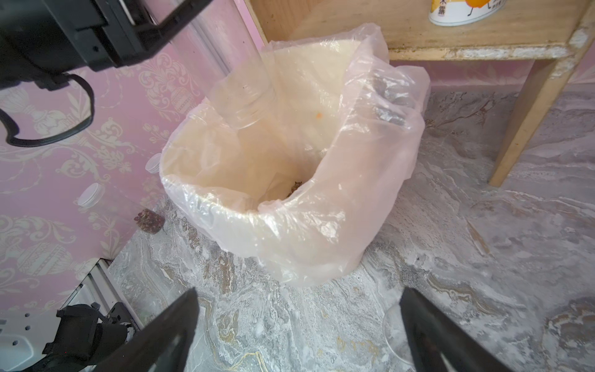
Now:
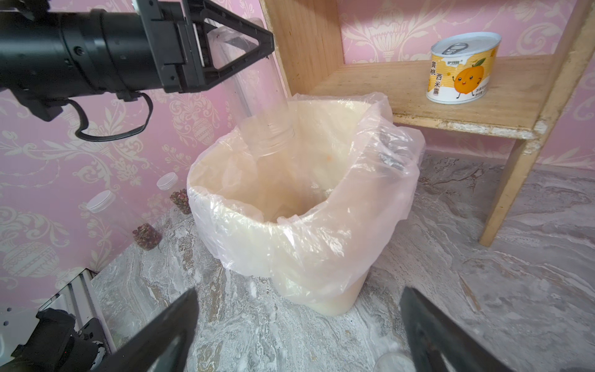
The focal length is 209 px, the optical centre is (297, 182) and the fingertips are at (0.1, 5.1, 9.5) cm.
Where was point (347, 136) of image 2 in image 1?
[336, 87]
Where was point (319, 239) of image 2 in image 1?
[307, 226]
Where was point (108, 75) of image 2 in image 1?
[10, 59]
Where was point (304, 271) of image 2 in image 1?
[296, 260]
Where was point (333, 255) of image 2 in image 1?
[326, 242]
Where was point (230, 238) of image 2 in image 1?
[213, 230]
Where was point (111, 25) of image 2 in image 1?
out of view
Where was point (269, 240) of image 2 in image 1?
[253, 231]
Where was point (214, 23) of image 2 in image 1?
out of view
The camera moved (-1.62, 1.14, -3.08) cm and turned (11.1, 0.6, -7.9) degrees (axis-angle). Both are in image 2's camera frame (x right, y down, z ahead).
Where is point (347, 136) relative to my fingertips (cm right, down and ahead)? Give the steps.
Match in image 1: (336, 87)
Lens distortion: small
Without the rotation = (336, 87) rotated by (-11.1, -0.6, 7.9) degrees = (341, 138)
Disparity in x = 341 - 347 = -6 px, too small to triangulate
Estimated depth: about 31.2 cm
Right of the camera: about 7.4 cm
Down from the camera: about -6.4 cm
From the fingertips = (right, down, depth) - fingertips = (7.4, -6.4, 31.2) - (0.1, 5.1, 9.5) = (7.3, -11.5, 21.7) cm
Between the fingers? no
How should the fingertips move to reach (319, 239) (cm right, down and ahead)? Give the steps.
Match in image 1: (307, 226)
Lens distortion: small
Without the rotation = (307, 226) rotated by (-11.1, -0.6, 7.9) degrees = (296, 271)
Disparity in y = 271 - 239 = 32 px
Pixels from centre = 271 - 182 = 89 px
Depth = (focal length * move down - pixels from centre * move ahead) / disparity = (209 * 1.14 - 89 * (-3.08)) / 32 = (238.26 - (-274.12)) / 32 = 512.38 / 32 = 16.0 cm
Right of the camera: about 1.6 cm
Down from the camera: about 4.1 cm
From the fingertips = (right, down, depth) - fingertips = (1.6, 4.1, 16.0) - (0.1, 5.1, 9.5) = (1.5, -1.0, 6.5) cm
Between the fingers? no
